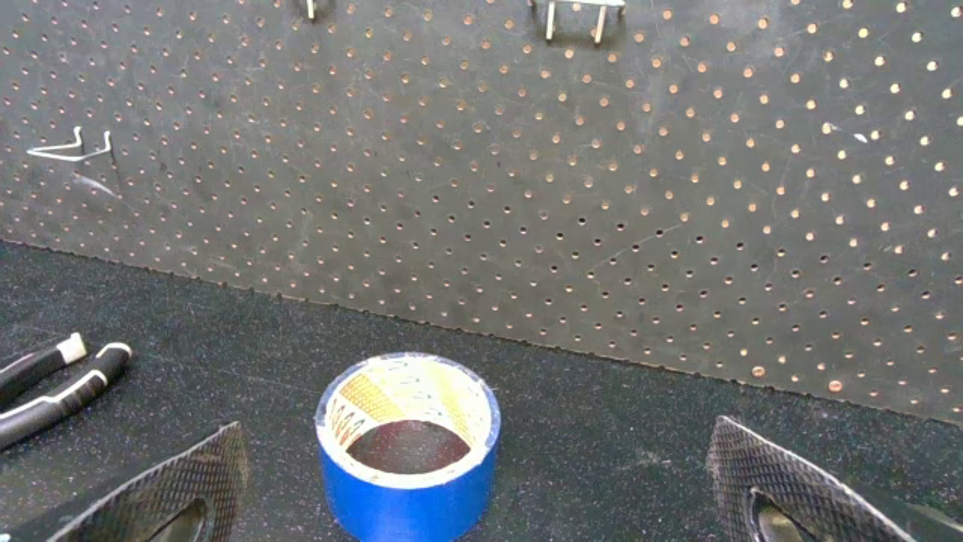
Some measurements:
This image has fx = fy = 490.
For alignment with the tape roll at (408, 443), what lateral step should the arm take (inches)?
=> 1.7 inches left or so.
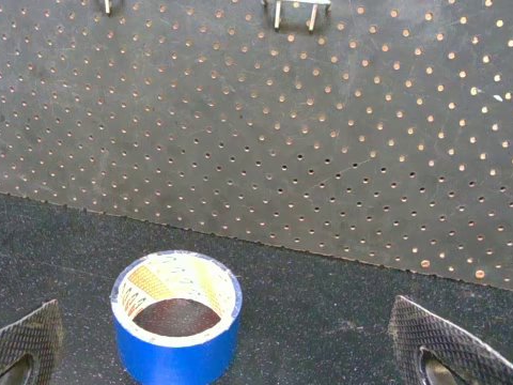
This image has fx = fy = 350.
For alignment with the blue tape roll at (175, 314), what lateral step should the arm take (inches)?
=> 1.8 inches left or so.
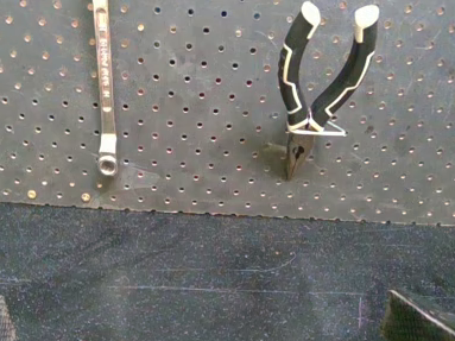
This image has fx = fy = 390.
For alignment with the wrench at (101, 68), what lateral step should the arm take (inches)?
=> 3.4 inches left or so.
